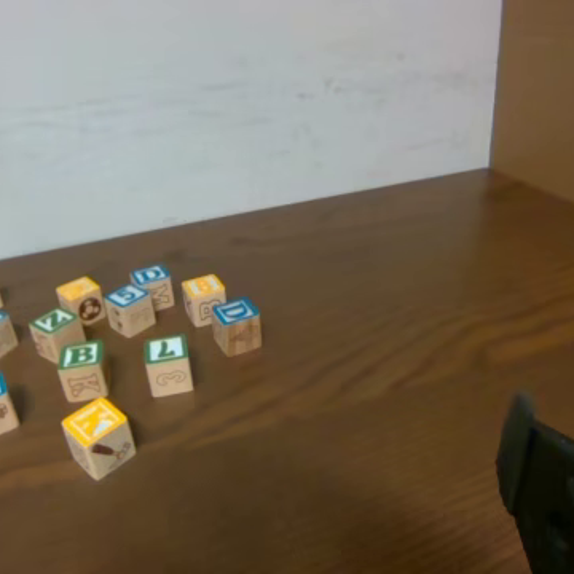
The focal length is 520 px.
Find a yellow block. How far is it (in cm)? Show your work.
Position in the image: (99, 416)
Opposite edges: (72, 435), (115, 408)
Size in the image = √((115 - 72)² + (435 - 408)²) = 51 px
Actual size ≈ 2.9 cm
Distance = focal length · actual size / size in the image = 520 · 2.9 / 51 = 29.6 cm
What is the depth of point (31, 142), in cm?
54.4
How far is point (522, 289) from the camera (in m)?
0.452
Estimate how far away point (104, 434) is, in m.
0.299
